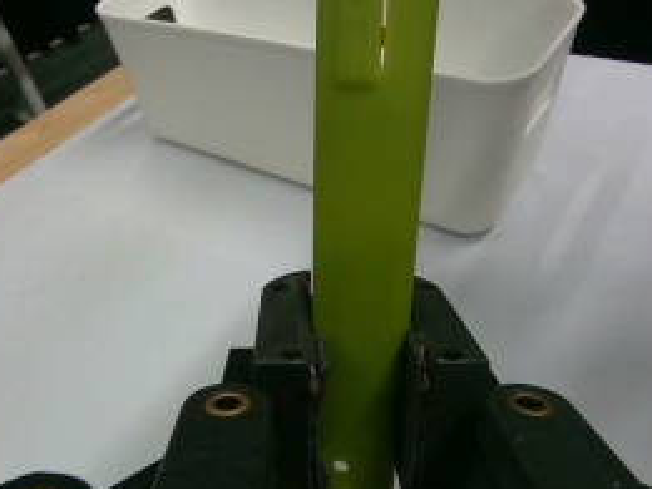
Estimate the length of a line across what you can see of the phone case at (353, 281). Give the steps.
Real span ≈ 1.6 cm
Endpoints: (310, 281), (411, 283)
Span in the image = √((411 - 310)² + (283 - 281)²) = 101 px
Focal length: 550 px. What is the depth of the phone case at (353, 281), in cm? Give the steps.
Distance from the camera = focal length × real span / span in the image = 550 × 1.6 / 101 = 8.7 cm
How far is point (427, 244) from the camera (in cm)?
29.6
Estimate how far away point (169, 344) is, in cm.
27.2
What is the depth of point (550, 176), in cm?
32.3
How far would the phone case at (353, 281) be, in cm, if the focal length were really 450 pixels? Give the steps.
Distance from the camera = focal length × real span / span in the image = 450 × 1.6 / 101 = 7.1 cm
